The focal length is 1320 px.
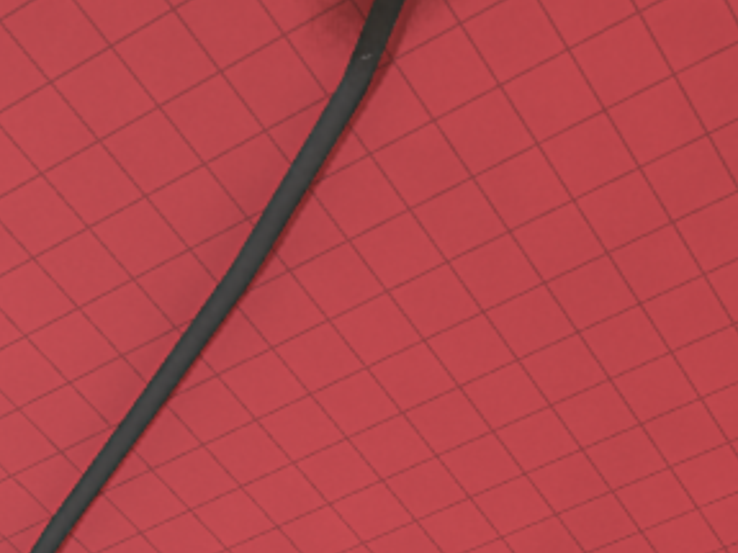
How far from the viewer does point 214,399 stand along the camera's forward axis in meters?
0.174

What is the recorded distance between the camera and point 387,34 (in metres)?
0.140

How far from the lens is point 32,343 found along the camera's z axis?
171 millimetres

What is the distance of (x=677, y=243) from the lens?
0.156 meters

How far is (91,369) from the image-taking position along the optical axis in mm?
173

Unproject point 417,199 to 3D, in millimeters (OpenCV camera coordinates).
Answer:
(6, -9, 155)

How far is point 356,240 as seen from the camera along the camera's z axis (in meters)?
0.159

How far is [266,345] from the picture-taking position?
169 mm

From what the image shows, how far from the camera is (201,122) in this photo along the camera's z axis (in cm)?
15.1

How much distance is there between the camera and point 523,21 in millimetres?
141

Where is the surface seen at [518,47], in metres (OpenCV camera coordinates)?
(0.016, -0.025, 0.143)
